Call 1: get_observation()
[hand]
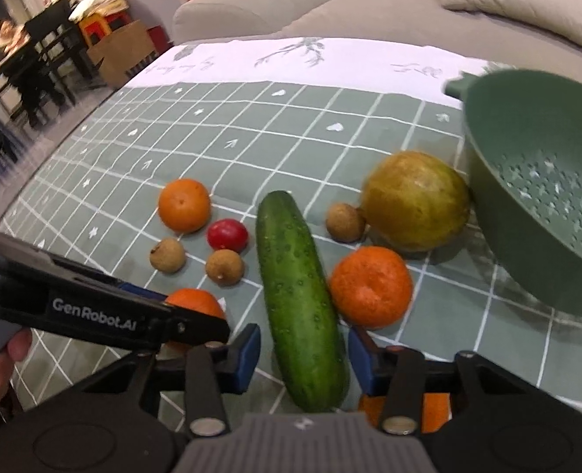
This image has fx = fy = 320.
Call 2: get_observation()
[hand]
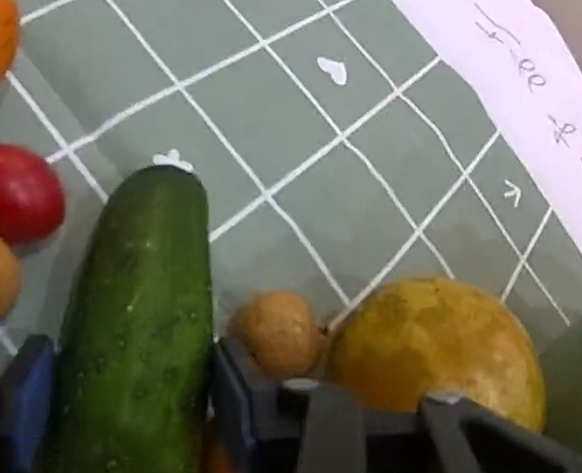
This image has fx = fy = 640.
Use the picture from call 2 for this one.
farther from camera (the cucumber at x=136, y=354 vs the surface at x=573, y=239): the surface at x=573, y=239
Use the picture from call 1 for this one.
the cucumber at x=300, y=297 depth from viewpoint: 6.9 inches
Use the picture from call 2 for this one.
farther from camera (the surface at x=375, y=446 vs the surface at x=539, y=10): the surface at x=539, y=10
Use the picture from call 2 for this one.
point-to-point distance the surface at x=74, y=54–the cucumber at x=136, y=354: 4.6 inches
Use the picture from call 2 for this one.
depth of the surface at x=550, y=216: 12.7 inches
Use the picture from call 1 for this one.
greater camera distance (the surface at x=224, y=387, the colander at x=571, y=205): the colander at x=571, y=205
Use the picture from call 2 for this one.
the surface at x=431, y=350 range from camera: 6.6 inches
